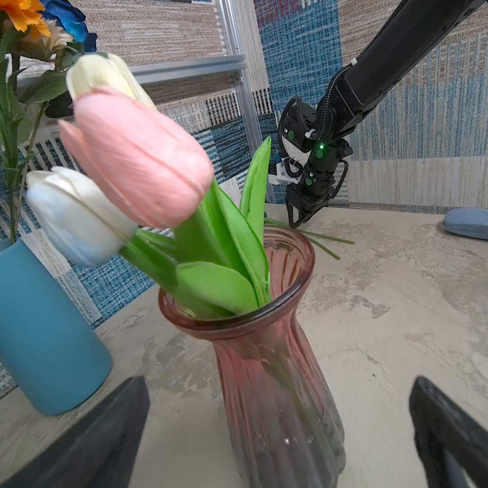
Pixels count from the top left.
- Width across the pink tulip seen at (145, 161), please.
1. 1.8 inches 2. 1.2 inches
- 2. 1.2 inches
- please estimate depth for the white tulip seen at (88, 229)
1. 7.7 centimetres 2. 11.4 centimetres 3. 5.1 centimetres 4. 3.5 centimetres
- 2. 11.4 centimetres
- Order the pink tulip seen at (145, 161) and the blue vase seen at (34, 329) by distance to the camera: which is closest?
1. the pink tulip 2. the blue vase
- 1. the pink tulip
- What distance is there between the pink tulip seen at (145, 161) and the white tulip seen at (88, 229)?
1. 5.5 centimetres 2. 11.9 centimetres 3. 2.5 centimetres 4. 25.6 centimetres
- 1. 5.5 centimetres
